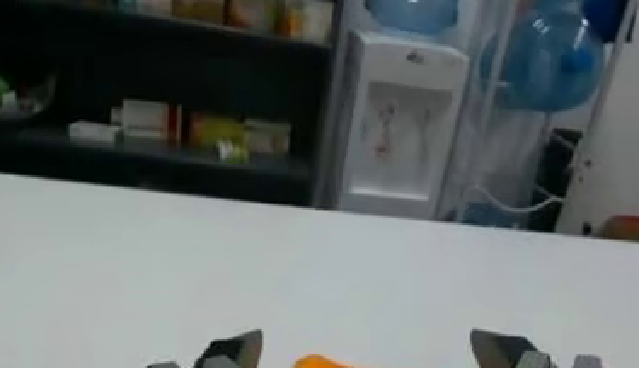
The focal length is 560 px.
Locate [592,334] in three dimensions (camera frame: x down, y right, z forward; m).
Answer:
(0.120, 0.218, 0.433)

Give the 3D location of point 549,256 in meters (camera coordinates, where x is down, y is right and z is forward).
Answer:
(0.074, 0.236, 0.563)

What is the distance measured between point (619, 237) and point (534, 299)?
1.820 meters

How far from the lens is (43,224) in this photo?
0.474 m

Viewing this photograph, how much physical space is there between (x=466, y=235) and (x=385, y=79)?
0.960 m

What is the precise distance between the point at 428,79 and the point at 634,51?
0.880 meters

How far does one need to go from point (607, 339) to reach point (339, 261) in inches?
8.87

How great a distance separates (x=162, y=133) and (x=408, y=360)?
1511mm

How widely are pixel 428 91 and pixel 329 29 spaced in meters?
0.317

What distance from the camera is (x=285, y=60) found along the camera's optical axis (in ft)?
5.968

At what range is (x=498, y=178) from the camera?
1.996 metres

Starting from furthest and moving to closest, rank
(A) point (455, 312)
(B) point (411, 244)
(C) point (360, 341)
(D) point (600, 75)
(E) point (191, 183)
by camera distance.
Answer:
(E) point (191, 183) → (D) point (600, 75) → (B) point (411, 244) → (A) point (455, 312) → (C) point (360, 341)

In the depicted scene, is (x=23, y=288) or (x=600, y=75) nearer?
(x=23, y=288)

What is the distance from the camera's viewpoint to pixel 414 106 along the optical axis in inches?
60.34

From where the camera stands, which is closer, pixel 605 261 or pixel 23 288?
pixel 23 288

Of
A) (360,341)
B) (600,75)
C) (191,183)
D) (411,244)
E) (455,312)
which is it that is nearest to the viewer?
(360,341)

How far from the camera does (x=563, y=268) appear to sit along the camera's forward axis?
542 mm

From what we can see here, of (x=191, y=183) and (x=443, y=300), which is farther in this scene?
(x=191, y=183)

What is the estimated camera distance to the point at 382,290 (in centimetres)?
45.1

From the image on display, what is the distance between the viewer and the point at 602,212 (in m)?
2.066

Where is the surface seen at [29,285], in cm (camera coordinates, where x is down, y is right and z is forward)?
(7.0, -19.9, 39.2)

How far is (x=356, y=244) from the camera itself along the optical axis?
525 mm

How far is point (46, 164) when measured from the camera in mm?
1816
